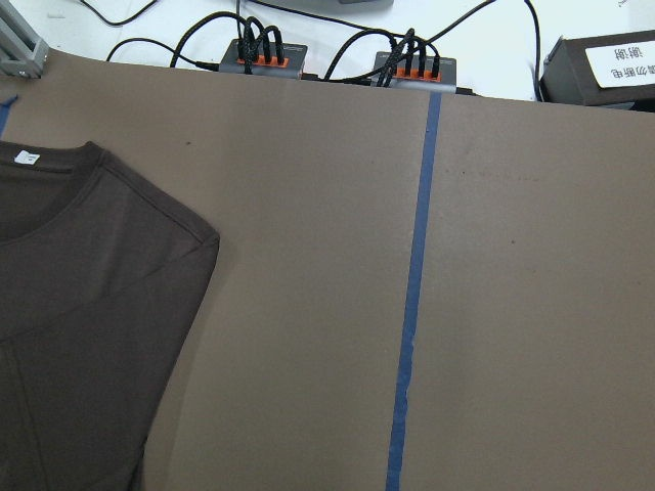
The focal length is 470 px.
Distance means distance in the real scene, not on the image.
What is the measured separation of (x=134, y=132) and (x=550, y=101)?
1.439ft

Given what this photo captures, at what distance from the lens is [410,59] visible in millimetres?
509

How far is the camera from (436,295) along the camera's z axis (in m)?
0.376

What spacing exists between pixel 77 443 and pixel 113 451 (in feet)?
0.094

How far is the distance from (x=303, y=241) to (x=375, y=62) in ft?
0.872

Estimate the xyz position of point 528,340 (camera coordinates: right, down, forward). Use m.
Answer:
(0.153, 0.074, 0.362)

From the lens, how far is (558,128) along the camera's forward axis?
0.415 metres

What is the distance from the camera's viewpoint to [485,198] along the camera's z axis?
399 millimetres

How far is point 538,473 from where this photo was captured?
1.095 ft

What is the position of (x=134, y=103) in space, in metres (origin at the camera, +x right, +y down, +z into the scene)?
(-0.183, -0.132, 0.445)

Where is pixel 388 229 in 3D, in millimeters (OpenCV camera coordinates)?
(50, -12, 395)

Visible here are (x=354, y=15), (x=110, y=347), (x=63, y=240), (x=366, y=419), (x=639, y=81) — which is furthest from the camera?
(x=354, y=15)

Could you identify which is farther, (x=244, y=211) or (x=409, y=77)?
(x=409, y=77)

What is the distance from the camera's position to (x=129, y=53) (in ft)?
1.927

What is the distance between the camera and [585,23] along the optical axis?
571mm

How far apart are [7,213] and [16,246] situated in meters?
0.034

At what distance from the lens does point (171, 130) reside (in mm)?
435

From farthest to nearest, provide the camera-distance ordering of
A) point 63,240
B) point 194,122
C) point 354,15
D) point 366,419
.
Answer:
point 354,15 > point 194,122 > point 63,240 > point 366,419

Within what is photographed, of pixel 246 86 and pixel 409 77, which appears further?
pixel 409 77

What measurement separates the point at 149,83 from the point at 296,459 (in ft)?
1.181

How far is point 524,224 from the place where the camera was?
390mm

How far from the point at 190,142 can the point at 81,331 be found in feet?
0.609
